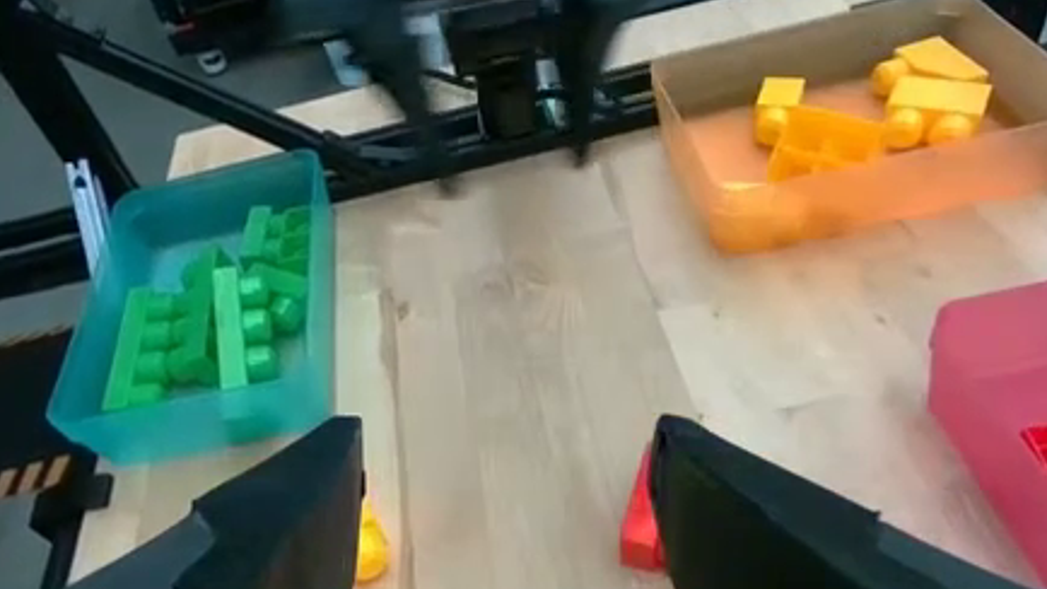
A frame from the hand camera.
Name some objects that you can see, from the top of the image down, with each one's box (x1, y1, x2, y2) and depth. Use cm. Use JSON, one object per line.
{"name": "yellow toy block", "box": [871, 36, 989, 97], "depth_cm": 60.5}
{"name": "yellow toy block", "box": [885, 77, 992, 150], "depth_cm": 57.1}
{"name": "yellow toy block", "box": [755, 77, 806, 147], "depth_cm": 61.6}
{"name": "yellow toy block", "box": [767, 106, 885, 181], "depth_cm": 56.7}
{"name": "teal plastic bin", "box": [48, 152, 335, 466], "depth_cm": 69.5}
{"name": "green toy block", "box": [241, 205, 273, 263], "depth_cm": 65.0}
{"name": "green toy block", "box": [251, 263, 309, 299], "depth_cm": 60.0}
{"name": "green toy block", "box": [212, 268, 248, 391], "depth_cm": 57.1}
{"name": "green toy block", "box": [239, 273, 273, 309], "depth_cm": 57.6}
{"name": "green toy block", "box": [268, 294, 304, 336], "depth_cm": 58.4}
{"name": "green toy block", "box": [241, 309, 273, 345], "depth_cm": 56.7}
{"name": "green toy block", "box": [244, 345, 280, 384], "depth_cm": 55.3}

